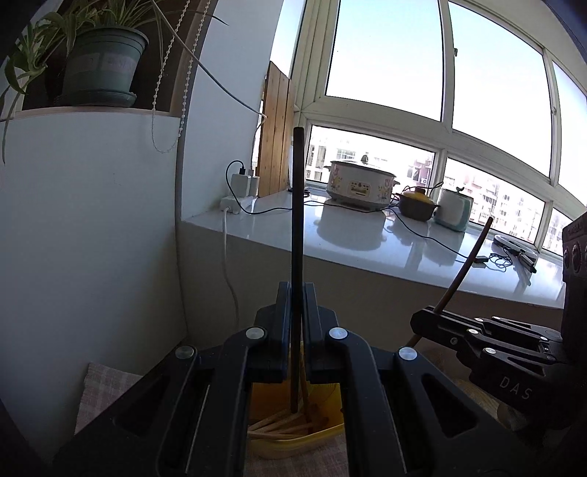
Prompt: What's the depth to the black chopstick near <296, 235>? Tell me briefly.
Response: I'd estimate 4.0 in.

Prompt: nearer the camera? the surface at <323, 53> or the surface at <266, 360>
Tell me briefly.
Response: The surface at <266, 360>, it seems.

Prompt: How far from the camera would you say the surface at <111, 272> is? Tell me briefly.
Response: About 10.4 in.

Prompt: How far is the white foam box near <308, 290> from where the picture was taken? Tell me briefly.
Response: I don't see the white foam box anywhere in the frame.

